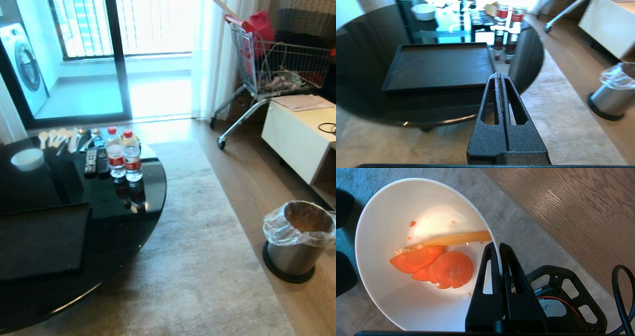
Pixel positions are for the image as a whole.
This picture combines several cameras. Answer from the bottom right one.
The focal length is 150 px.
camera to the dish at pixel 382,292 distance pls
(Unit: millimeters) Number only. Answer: 130
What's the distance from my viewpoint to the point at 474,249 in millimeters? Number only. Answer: 145
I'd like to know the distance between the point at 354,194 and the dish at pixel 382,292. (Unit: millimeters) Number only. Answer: 1050
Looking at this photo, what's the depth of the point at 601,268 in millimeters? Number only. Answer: 713
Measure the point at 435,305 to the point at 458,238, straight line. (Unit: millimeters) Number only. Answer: 70
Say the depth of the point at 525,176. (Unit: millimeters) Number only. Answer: 688
